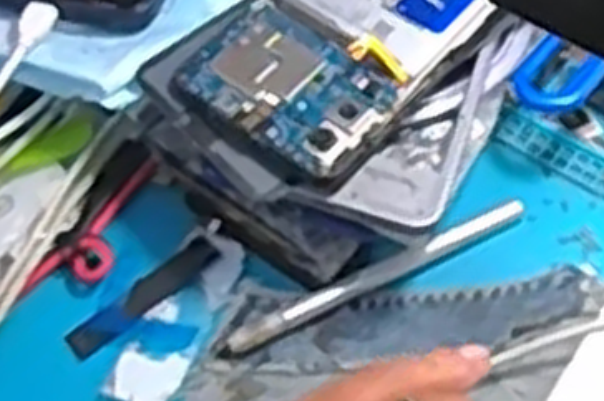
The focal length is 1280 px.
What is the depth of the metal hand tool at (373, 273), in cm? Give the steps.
Opposite edges: (217, 355), (523, 204)
True span across the line of sight ≈ 12.2 cm
Span in the image = sqrt((523 - 217)^2 + (355 - 204)^2) = 341 px
Depth = focal length * true span / span in the image = 1280 * 12.2 / 341 = 45.8 cm
